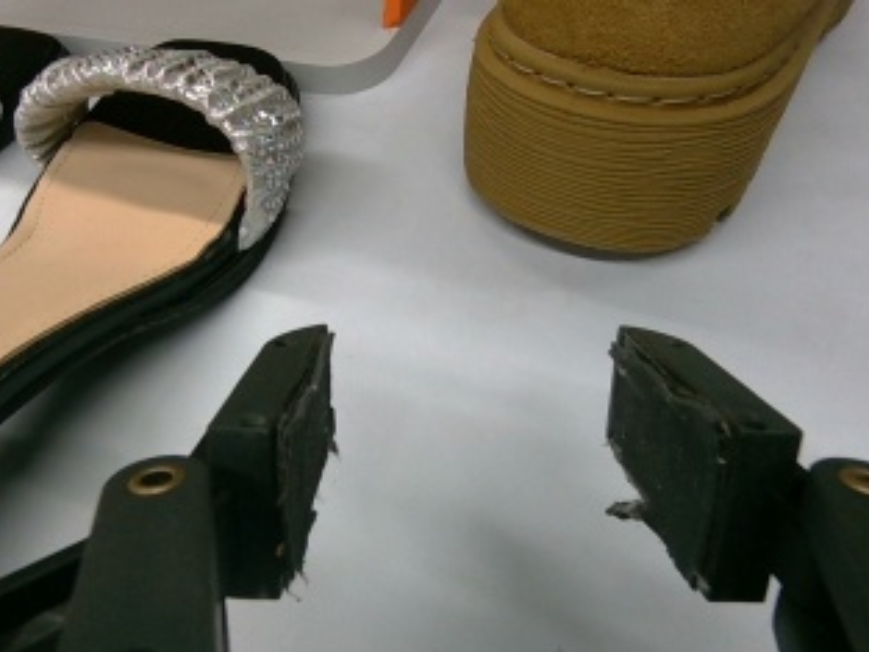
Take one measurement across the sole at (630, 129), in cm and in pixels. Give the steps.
True span ~ 8.0 cm
Endpoints: (464, 134), (775, 126)
Span in pixels = sqrt((775 - 464)**2 + (134 - 126)**2) = 311 px
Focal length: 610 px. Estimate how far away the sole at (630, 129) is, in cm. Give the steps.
Distance from the camera = focal length * true span / span in pixels = 610 * 8.0 / 311 = 15.7 cm
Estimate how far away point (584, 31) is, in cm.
13.6
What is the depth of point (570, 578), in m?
0.123
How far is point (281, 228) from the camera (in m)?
0.192
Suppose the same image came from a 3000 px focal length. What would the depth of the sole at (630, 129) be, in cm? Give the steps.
Distance from the camera = focal length * true span / span in pixels = 3000 * 8.0 / 311 = 77.2 cm
